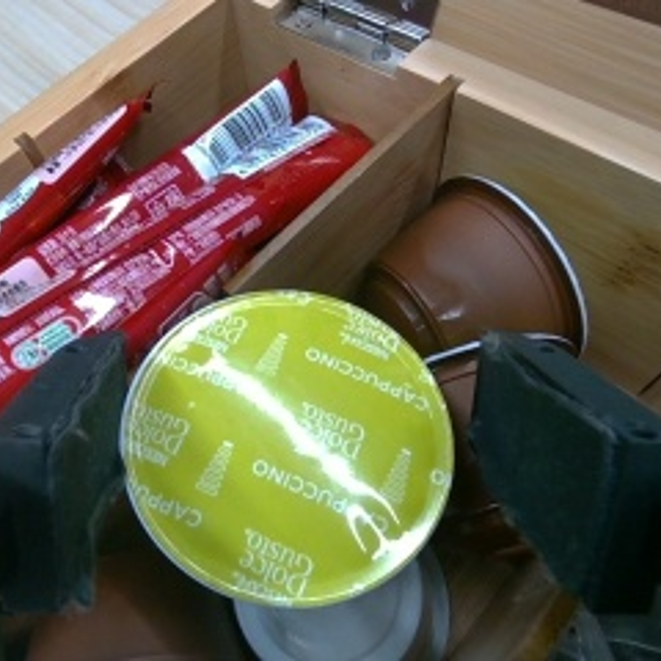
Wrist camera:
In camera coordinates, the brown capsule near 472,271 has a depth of 12.6 cm.
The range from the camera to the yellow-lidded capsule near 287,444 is 9.4 cm.
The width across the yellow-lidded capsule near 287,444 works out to 4.8 cm.
